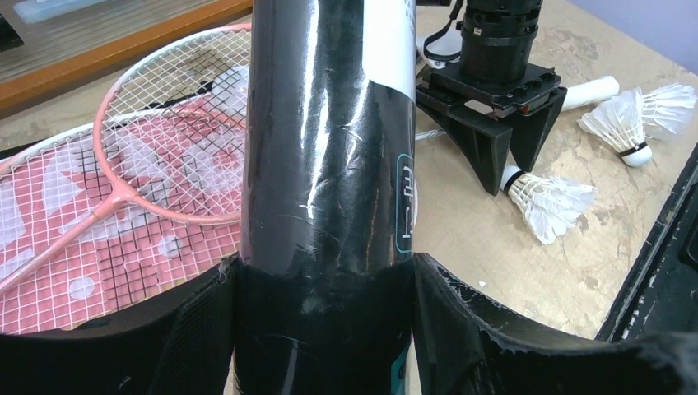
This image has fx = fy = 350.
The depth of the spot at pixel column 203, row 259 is 26.8 cm.
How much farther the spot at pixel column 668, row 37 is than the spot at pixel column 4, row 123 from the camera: 24.0 cm.
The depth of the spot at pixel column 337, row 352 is 10.5 cm.
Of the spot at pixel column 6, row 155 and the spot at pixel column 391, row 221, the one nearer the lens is the spot at pixel column 391, row 221.
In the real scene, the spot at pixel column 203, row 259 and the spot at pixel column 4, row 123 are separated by 23.3 cm, point to point.
